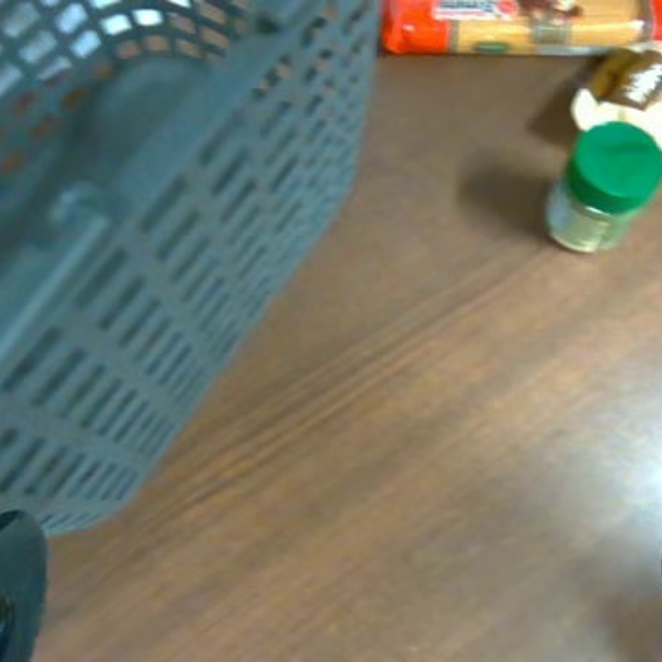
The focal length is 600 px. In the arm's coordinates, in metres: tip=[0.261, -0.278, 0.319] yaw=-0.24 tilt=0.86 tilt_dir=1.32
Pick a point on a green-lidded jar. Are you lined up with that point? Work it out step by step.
Green-lidded jar: at (604, 192)
Spot straight below the gripper: (366, 574)
Offset right in the picture ~ 0.160 m
Offset up in the picture ~ 0.246 m
Picture right, in the arm's axes = (cos(yaw), sin(yaw)) = (cos(-0.24), sin(-0.24)) = (0.971, -0.238)
Picture up, in the arm's axes = (-sin(yaw), cos(yaw)) = (0.238, 0.971)
Move = offset right * picture right + offset up * picture up = 0.160 * (0.971, -0.238) + 0.246 * (0.238, 0.971) = (0.214, 0.201) m
New position = tip + move = (0.261, -0.278) + (0.214, 0.201) = (0.475, -0.077) m
Length of the move = sqrt(0.214**2 + 0.201**2) = 0.294 m
Lined up (within 0.02 m)? 0.294 >= 0.02, so no
